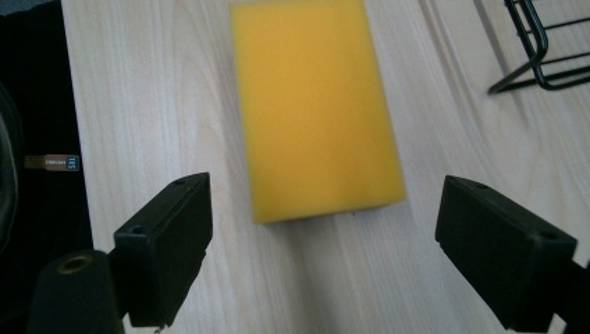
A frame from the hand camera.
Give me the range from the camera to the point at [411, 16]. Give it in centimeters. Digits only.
19.0
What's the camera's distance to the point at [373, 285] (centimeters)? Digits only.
15.9
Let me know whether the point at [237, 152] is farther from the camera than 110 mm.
yes
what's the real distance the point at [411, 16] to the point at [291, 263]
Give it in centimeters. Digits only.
16.8
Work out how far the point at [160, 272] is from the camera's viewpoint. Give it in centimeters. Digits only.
6.6
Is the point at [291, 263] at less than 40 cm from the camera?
yes
